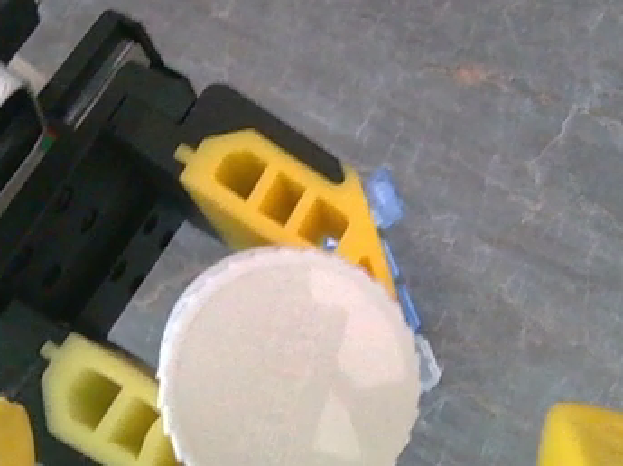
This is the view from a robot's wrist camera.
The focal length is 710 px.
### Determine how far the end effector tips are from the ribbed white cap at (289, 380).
Around 13 millimeters, I'd say.

